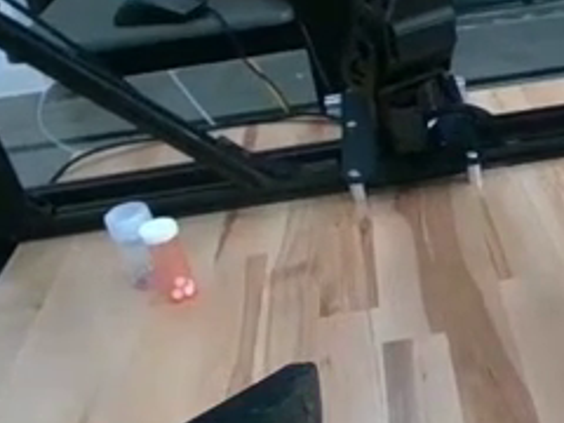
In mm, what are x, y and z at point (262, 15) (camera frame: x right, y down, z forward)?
(-19, -249, 1022)

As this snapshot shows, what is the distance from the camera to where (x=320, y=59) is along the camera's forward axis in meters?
1.043

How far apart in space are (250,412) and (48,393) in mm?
495

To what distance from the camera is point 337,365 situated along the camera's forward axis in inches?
19.76

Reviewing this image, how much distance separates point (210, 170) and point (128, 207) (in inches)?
4.29

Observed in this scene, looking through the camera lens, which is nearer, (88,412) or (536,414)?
(536,414)

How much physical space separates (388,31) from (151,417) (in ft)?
1.105

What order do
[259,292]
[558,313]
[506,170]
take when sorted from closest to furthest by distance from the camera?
[558,313]
[259,292]
[506,170]

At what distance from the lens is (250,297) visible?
592 mm

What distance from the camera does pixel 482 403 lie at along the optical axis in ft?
1.437

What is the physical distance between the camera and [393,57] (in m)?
0.624

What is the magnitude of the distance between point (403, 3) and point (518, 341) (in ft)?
0.921

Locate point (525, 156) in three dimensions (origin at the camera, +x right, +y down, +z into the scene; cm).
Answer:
(22.1, -5.2, 67.2)

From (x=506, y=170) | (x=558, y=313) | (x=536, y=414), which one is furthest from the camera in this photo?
(x=506, y=170)

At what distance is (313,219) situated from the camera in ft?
2.181

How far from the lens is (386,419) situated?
1.472 feet

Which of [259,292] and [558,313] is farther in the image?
[259,292]

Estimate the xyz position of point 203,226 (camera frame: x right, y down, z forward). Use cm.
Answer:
(-6.4, 1.4, 69.8)

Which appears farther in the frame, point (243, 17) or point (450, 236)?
point (243, 17)

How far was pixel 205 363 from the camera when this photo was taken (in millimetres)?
536

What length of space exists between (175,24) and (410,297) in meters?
0.597

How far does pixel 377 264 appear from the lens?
588mm

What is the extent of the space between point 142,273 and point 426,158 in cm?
25.6
